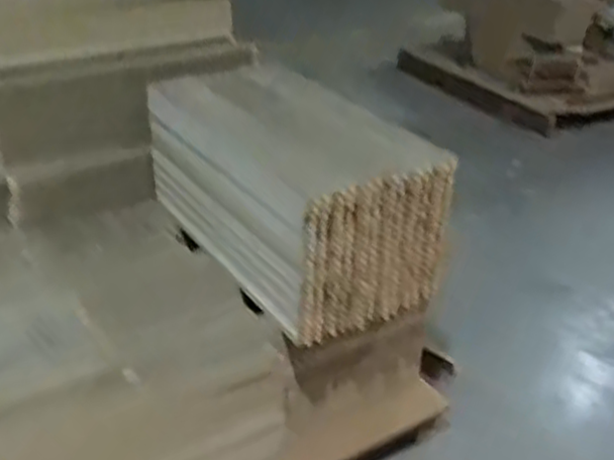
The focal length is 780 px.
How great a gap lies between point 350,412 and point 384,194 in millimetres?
535

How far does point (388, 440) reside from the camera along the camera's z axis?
1.69 metres

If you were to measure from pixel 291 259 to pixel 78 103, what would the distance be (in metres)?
0.74

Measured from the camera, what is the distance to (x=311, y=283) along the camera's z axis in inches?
52.81

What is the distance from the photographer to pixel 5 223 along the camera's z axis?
5.654 ft

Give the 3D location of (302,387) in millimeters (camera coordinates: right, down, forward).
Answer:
(-9, 311, 1535)

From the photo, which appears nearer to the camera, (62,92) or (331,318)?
(331,318)

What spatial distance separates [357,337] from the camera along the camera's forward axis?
1.49 m

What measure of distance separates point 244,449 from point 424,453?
18.95 inches

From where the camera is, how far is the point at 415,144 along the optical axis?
1449mm

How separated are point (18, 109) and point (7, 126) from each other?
0.05 meters

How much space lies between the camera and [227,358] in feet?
4.66

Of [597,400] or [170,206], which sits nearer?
[170,206]

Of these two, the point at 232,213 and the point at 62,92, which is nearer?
the point at 232,213

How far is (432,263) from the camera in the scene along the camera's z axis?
1.52 meters

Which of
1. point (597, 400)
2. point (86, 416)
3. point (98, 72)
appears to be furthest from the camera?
point (597, 400)

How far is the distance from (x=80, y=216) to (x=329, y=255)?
72.3 cm

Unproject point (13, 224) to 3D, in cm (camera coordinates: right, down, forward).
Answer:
(-64.6, -1.2, 172.9)

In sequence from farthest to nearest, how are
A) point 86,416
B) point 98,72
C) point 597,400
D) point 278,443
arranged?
point 597,400
point 98,72
point 278,443
point 86,416

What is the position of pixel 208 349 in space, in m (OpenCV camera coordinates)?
(-0.177, 0.216, 1.410)

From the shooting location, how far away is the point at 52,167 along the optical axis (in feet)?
5.88

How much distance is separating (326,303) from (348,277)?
0.07 metres

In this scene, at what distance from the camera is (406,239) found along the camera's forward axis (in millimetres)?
1450
